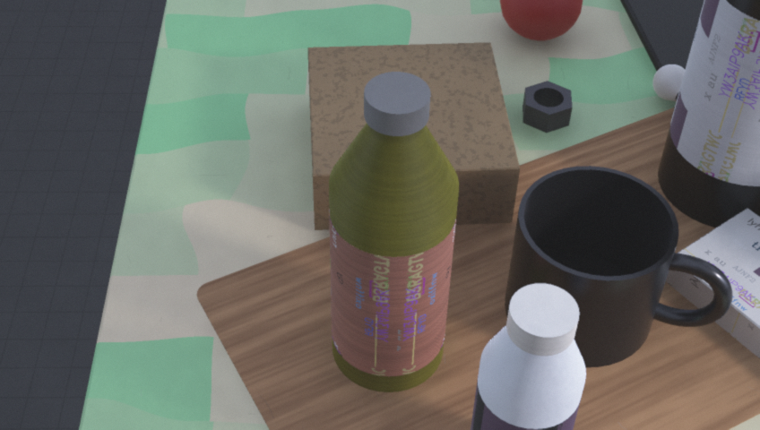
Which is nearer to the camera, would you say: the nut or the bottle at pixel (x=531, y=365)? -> Going with the bottle.
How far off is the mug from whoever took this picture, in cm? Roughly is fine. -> Maybe 66 centimeters.
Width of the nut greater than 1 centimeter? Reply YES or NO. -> YES
